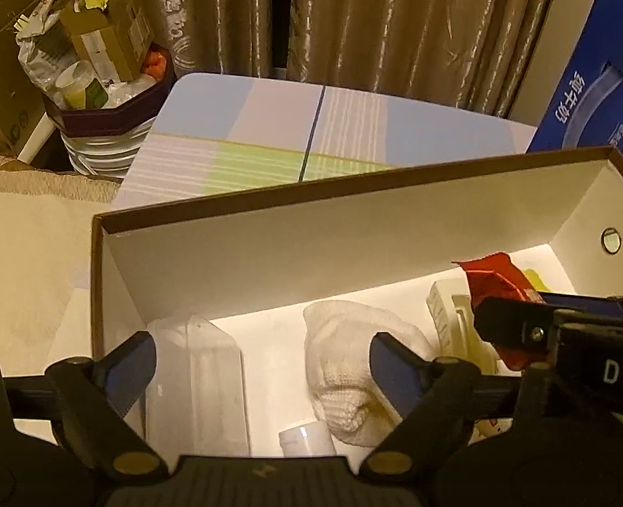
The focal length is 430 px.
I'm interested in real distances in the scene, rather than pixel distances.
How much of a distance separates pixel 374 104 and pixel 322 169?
4.78 inches

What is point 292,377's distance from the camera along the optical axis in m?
0.263

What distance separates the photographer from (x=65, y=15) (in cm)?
65.3

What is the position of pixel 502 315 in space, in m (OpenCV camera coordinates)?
(0.077, 0.025, 0.161)

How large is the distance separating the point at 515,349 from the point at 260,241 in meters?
0.133

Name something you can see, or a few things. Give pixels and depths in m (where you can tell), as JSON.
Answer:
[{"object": "small white bottle", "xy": [304, 437], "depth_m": 0.218}, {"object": "full bin", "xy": [106, 97], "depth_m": 0.762}, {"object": "white knitted cloth", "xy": [349, 353], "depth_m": 0.221}, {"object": "clear plastic case", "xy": [199, 377]}, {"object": "striped tabletop", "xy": [274, 137], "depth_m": 0.390}]

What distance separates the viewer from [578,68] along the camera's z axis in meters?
0.275

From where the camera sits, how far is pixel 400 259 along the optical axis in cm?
28.0

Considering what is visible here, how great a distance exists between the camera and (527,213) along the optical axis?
0.286m

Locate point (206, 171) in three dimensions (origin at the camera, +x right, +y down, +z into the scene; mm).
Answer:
(-89, -70, 357)

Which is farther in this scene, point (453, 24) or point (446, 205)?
point (453, 24)

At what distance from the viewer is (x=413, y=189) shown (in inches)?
8.67

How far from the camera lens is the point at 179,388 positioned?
0.817 ft

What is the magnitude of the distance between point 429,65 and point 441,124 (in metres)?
1.024

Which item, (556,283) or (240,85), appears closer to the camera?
(556,283)

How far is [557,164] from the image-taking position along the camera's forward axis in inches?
9.71

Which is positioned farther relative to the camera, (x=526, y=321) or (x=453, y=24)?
(x=453, y=24)

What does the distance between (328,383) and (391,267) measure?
0.327ft
